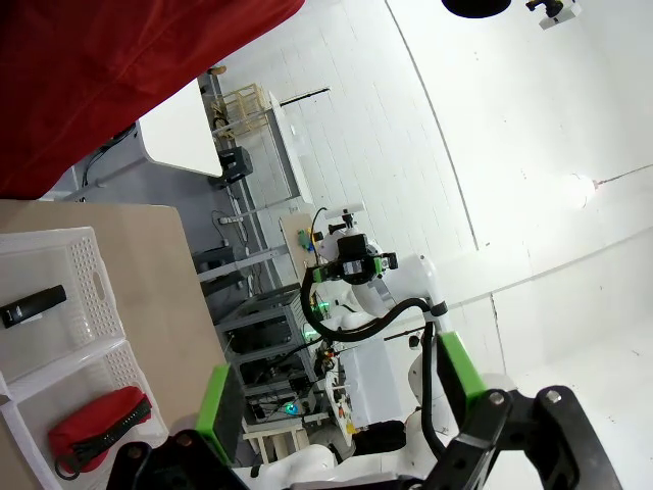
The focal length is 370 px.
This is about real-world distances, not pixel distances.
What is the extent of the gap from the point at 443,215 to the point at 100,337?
3.94m

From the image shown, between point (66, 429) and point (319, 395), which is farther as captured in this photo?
point (319, 395)

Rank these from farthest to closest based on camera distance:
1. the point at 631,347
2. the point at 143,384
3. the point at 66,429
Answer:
the point at 631,347
the point at 143,384
the point at 66,429

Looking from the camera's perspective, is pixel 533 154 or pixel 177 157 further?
pixel 533 154

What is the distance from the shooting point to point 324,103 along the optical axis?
4.19 m

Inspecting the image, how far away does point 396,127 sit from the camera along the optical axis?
403.3cm

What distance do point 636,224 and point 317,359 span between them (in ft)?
13.88

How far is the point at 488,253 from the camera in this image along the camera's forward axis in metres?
3.97

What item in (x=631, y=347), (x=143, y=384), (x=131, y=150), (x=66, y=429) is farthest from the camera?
(x=631, y=347)

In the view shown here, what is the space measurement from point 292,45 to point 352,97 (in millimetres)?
1088

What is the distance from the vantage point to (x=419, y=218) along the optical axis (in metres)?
4.11

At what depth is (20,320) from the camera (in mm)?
436

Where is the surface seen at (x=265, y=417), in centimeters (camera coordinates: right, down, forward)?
(-46.5, 141.7, 296.8)

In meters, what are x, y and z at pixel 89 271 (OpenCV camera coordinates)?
(-0.437, 0.034, 0.609)

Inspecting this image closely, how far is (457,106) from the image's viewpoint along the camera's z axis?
381.2 centimetres

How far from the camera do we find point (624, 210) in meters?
3.44

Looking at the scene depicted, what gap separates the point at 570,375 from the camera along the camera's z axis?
354.6cm

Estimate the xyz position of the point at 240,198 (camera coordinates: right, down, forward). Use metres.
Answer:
(-0.985, -0.679, 4.495)

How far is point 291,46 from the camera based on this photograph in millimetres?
4194

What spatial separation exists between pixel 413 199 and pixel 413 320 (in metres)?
1.38

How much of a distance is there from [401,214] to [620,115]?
3.19 metres

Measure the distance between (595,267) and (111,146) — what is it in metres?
5.12

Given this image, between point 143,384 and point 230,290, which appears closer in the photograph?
point 143,384
